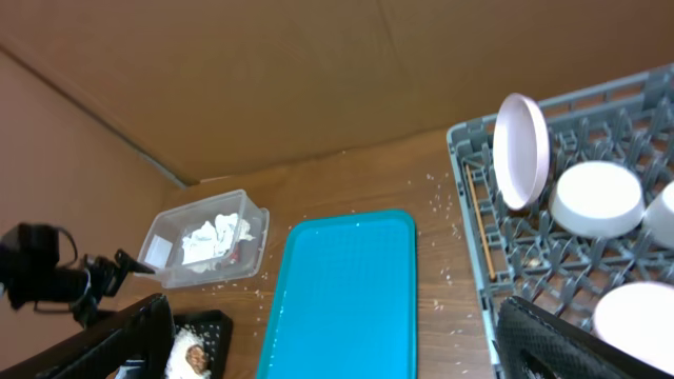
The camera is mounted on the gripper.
Q: Pixel (x=286, y=214) or pixel (x=363, y=257), farther from camera?
A: pixel (x=286, y=214)
Q: Tell me if pixel (x=317, y=145) is farther away than pixel (x=214, y=194). Write 1 for yes and 0 for no.
A: 0
Q: depth from camera for pixel (x=185, y=246)
[m]
A: 0.94
Q: Find the depth of pixel (x=294, y=193). [m]
A: 0.91
